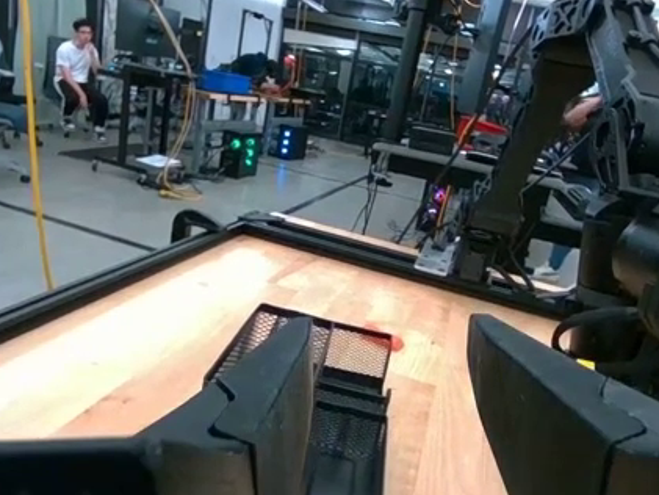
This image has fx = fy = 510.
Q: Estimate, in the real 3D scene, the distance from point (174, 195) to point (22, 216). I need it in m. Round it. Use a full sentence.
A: The actual distance between point (174, 195) and point (22, 216) is close to 1.2 m.
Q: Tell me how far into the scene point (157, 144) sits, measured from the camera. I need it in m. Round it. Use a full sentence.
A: From the viewpoint of this photo, point (157, 144) is 4.6 m away.
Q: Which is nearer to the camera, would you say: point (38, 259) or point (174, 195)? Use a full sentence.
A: In this photo, of point (38, 259) and point (174, 195), the one closer to the camera is point (38, 259).
